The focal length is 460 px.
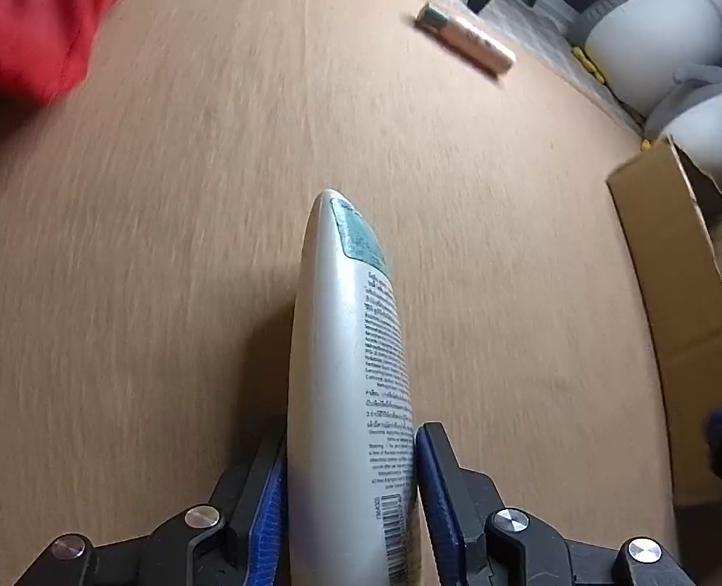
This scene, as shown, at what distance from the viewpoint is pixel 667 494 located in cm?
21.9

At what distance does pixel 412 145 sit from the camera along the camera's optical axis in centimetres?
20.5

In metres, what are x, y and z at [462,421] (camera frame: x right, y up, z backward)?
(0.037, -0.047, -0.160)

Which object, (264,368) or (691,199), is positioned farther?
(691,199)

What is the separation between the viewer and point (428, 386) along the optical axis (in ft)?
0.520

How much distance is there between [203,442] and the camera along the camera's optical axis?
11.4 centimetres

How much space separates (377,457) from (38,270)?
0.106 m

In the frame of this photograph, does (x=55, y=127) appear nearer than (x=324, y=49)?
Yes

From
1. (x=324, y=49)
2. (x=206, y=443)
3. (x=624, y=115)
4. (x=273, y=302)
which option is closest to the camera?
(x=206, y=443)

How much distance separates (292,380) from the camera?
106 millimetres

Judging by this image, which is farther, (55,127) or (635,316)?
(635,316)

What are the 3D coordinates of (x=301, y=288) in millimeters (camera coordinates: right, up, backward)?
(-15, 1, -115)

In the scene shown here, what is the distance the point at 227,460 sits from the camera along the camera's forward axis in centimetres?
11.6

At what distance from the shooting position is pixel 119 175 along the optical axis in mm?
130

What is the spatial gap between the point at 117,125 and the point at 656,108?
1.775 ft

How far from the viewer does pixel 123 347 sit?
0.113m

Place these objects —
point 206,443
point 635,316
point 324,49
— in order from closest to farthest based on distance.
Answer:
point 206,443
point 324,49
point 635,316

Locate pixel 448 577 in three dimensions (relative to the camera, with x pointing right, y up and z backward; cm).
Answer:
(1.6, -5.2, -7.1)

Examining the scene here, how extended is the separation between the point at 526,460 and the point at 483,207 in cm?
12.0

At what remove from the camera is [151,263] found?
12.5 cm

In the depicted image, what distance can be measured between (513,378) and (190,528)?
14.7cm

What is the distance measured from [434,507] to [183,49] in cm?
18.8

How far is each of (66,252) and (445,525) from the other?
0.401 ft
